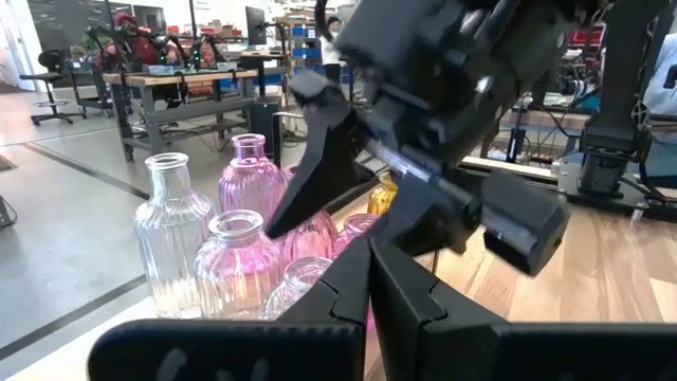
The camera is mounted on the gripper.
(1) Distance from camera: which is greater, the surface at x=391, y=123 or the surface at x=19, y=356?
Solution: The surface at x=19, y=356.
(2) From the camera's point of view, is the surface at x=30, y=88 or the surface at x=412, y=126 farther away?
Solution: The surface at x=30, y=88.
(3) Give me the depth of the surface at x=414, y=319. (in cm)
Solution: 6.2 cm.
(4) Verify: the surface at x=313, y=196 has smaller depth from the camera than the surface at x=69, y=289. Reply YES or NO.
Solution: YES.
